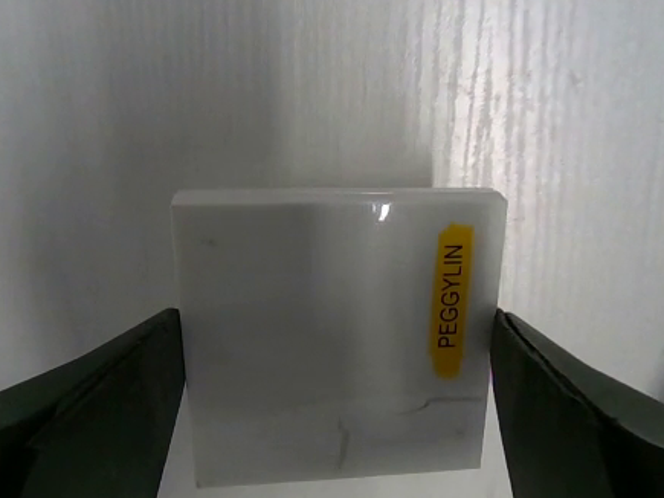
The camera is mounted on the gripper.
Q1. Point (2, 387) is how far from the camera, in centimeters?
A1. That's 20.7 centimeters.

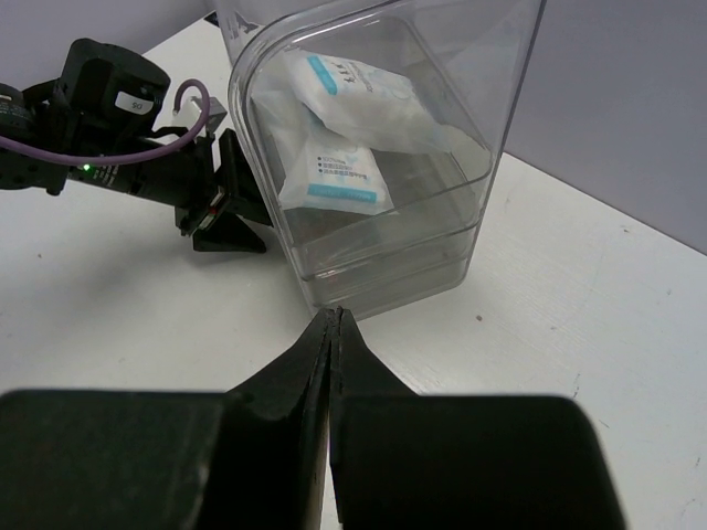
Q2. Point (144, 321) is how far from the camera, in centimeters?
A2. That's 47.4 centimeters.

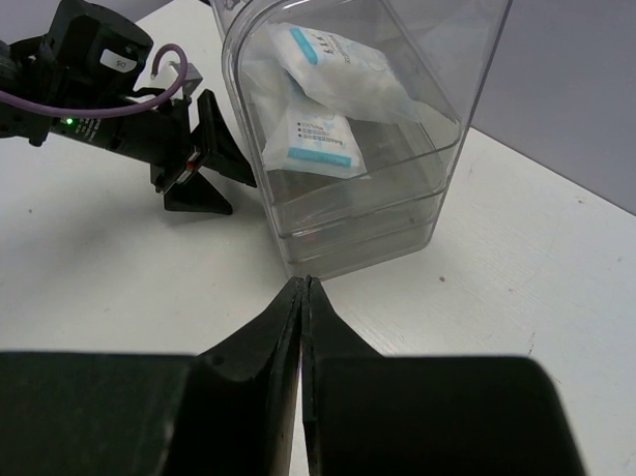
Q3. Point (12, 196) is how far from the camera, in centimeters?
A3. That's 55.1 centimeters.

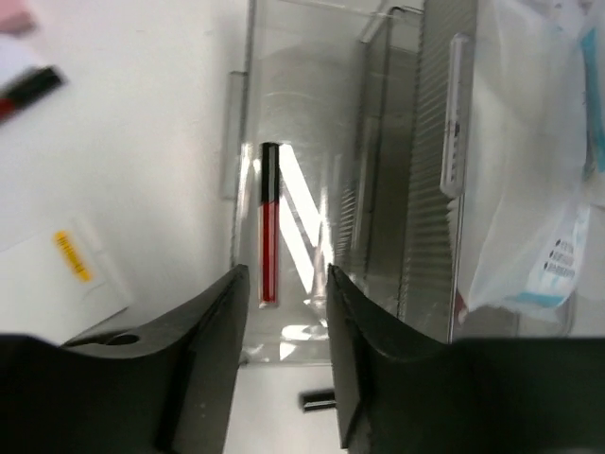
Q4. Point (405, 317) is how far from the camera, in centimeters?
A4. That's 19.5 centimeters.

